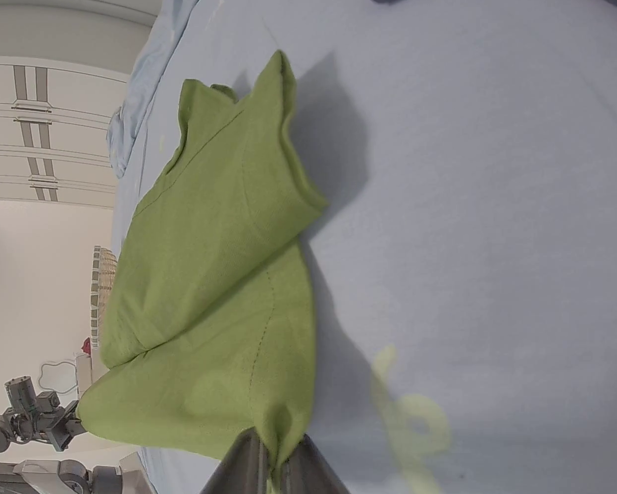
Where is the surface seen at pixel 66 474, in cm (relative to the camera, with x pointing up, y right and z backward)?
(-39.3, -43.6, -21.5)

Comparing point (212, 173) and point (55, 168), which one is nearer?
point (212, 173)

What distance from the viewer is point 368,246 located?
8.1 cm

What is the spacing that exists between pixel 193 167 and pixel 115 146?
1.128 m

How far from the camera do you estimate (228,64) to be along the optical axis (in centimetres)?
19.6

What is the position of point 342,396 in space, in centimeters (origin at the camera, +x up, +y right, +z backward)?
(-4.9, 1.3, -7.7)

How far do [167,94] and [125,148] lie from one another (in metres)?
0.543

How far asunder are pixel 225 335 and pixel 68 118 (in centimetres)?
174.0

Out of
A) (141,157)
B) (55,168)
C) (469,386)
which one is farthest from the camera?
(55,168)

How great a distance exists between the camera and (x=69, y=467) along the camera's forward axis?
238mm

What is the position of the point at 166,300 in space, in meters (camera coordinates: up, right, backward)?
(-0.031, -0.088, -0.142)

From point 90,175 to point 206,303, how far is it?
2140 mm

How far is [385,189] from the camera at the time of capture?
8.0 centimetres

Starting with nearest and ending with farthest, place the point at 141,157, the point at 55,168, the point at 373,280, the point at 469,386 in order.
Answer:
the point at 469,386 → the point at 373,280 → the point at 141,157 → the point at 55,168

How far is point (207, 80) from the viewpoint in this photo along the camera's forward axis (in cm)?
23.1

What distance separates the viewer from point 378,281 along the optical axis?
77 millimetres

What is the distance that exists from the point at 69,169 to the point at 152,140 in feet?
5.641

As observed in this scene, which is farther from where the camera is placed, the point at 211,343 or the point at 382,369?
the point at 211,343

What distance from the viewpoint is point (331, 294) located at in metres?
0.088

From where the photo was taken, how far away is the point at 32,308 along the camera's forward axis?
55.77 inches

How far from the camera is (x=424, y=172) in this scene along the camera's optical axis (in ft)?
0.235

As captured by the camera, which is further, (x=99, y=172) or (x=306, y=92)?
(x=99, y=172)
